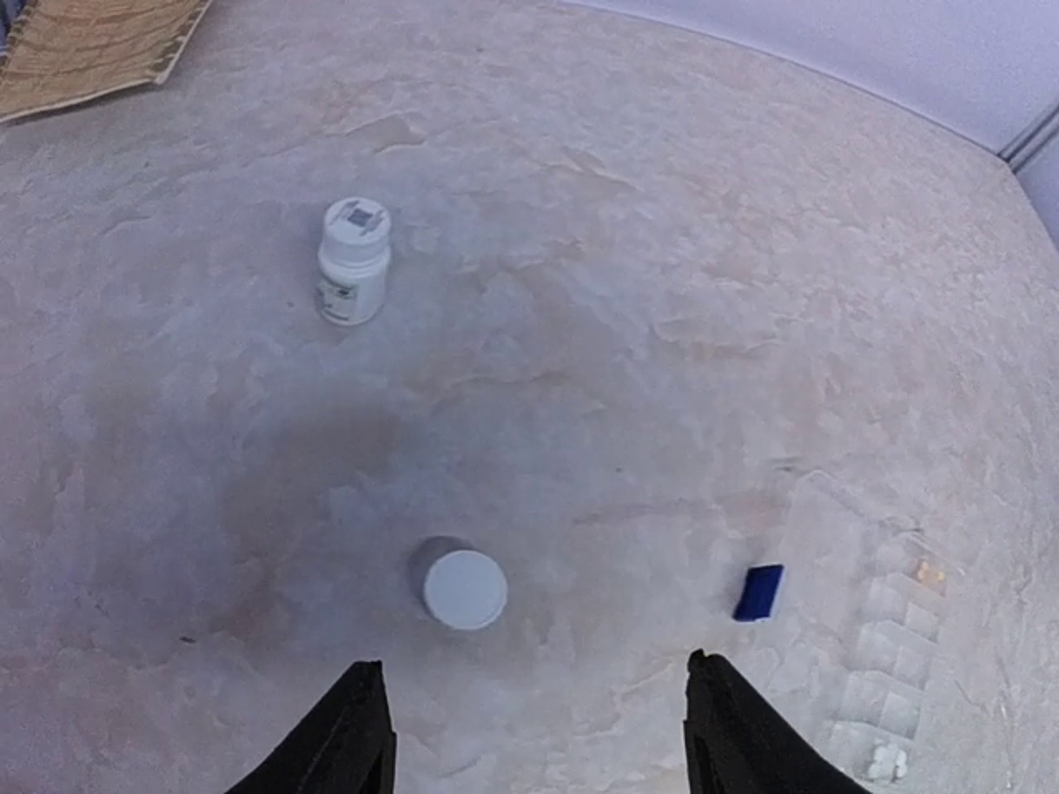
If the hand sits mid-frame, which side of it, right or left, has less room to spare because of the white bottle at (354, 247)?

left

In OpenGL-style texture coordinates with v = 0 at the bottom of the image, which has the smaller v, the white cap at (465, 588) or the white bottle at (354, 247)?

the white cap

